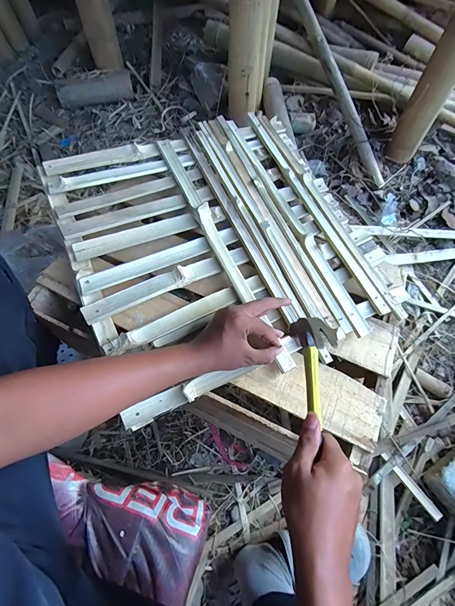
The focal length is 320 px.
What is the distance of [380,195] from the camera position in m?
1.049

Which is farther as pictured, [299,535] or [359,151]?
[359,151]

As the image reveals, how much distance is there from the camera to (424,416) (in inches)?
31.90

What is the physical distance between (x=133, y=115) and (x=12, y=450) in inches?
46.26

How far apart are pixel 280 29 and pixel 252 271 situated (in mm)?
1030

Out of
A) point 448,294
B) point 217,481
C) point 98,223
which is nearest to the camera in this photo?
point 98,223

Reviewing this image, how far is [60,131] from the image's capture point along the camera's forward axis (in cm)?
109.6

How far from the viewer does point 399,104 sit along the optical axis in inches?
42.11

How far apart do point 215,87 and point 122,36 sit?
1.552 feet

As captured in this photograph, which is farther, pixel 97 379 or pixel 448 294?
pixel 448 294

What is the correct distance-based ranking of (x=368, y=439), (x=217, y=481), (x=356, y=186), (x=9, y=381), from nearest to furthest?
(x=9, y=381), (x=368, y=439), (x=217, y=481), (x=356, y=186)

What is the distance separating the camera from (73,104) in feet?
3.671

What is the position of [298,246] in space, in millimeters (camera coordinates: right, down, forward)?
(129, -103, 577)

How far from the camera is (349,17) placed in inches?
53.15

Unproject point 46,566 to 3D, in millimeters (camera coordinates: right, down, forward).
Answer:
(-203, 294, 356)

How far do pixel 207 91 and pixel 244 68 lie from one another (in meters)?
0.249

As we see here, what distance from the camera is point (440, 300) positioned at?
932 mm

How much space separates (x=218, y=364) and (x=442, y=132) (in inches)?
49.91

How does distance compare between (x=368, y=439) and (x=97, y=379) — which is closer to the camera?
(x=97, y=379)

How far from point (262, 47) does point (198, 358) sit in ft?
3.204

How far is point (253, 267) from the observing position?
563 millimetres

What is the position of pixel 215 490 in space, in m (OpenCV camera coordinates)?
(-0.026, 0.429, 0.726)

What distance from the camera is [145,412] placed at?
17.95 inches
